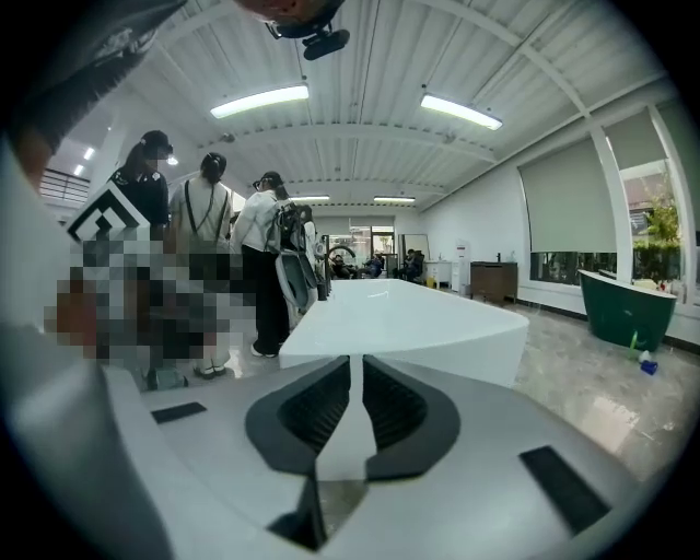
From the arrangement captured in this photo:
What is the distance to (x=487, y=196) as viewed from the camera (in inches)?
104.55

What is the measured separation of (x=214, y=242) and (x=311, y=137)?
222.4cm

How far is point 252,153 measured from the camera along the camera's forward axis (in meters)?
2.422

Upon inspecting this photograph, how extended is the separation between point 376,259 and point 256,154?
164.25 inches

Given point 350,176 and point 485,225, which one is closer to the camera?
point 485,225

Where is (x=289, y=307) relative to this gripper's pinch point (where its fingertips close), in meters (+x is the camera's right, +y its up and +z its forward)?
(-0.561, -0.237, 1.331)

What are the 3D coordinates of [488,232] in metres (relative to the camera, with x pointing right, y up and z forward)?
(2.820, 0.904, 2.785)

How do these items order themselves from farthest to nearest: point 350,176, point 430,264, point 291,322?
point 430,264, point 350,176, point 291,322

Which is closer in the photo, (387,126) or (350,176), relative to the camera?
(387,126)

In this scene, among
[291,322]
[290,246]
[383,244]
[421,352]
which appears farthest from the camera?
[383,244]

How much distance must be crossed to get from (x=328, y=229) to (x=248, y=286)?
4.293 metres

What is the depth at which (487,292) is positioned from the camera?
8.132 feet

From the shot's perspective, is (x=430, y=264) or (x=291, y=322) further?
(x=430, y=264)

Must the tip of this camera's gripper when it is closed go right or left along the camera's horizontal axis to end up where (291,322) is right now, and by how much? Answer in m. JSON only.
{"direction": "left", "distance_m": 0.552}

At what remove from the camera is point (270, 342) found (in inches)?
48.13

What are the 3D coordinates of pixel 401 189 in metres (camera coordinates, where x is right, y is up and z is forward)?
(1.331, 2.294, 3.997)

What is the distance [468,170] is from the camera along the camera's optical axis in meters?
2.854

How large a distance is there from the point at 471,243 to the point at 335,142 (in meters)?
3.513

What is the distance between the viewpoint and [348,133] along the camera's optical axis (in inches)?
78.72

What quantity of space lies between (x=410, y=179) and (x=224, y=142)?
4027 millimetres

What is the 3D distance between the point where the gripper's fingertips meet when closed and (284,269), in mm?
1125

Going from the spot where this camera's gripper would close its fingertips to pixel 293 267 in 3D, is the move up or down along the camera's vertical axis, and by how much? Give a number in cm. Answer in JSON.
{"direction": "up", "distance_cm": 12.0}

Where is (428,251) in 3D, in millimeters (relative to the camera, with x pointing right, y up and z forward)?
(2428, 799, 4945)

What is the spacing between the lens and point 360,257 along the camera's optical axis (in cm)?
526.0

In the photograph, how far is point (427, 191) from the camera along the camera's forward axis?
392.8cm

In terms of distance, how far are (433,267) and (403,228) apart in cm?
161.1

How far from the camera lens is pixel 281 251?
1.144 meters
